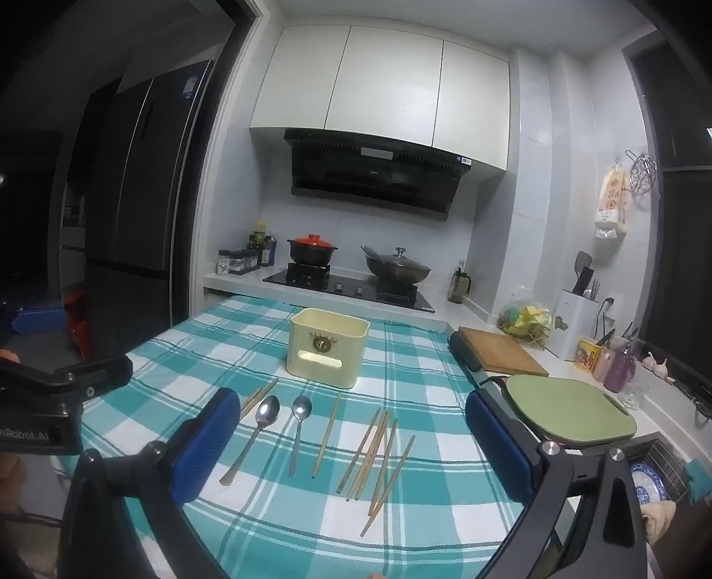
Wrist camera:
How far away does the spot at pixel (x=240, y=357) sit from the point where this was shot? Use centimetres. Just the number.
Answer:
61.0
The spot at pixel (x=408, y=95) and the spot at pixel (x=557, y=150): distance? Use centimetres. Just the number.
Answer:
74.4
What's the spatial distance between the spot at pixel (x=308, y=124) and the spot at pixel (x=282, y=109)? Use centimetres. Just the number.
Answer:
17.3
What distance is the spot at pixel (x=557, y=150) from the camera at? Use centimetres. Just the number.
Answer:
81.9
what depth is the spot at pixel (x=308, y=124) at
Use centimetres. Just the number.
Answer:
104.9
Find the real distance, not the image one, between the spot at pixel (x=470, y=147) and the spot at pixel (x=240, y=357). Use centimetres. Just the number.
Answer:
125.5
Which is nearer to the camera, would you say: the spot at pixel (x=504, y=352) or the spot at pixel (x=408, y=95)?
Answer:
spot at pixel (x=504, y=352)
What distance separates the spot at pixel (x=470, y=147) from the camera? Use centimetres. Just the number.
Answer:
101.9
